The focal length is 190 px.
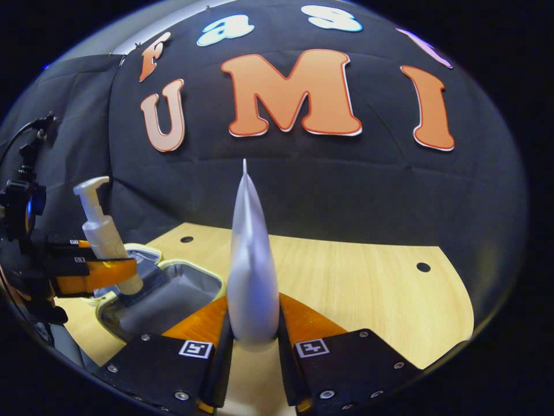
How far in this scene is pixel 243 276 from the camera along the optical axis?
8.7 cm

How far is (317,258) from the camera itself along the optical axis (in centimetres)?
51.7

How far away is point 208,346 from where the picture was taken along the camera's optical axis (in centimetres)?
5.9

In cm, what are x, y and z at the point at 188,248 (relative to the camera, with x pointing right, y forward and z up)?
(-30.5, 58.2, -16.2)

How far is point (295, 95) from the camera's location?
389 millimetres

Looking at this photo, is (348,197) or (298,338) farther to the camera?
(348,197)

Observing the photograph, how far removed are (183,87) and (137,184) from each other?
0.545 m

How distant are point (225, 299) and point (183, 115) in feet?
2.077

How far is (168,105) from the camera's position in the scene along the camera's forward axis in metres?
0.485

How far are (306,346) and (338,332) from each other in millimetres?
26

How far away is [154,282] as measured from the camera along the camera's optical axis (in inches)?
13.88

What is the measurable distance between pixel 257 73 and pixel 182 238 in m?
0.698

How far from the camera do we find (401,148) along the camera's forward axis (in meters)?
0.377

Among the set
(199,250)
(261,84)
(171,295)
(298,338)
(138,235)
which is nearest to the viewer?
(298,338)

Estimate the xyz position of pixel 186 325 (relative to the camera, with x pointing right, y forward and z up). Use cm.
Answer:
(-5.1, 8.0, -8.0)

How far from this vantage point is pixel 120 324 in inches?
8.34

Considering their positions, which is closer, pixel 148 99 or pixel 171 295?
pixel 171 295

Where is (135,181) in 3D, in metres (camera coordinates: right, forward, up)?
(-0.659, 0.678, 0.153)

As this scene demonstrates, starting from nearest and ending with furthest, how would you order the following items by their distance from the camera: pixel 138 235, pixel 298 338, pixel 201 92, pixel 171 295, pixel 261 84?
pixel 298 338
pixel 171 295
pixel 261 84
pixel 201 92
pixel 138 235

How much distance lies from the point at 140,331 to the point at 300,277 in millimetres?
416

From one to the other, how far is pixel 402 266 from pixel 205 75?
890 mm

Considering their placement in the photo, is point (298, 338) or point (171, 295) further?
point (171, 295)

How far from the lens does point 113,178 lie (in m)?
0.677
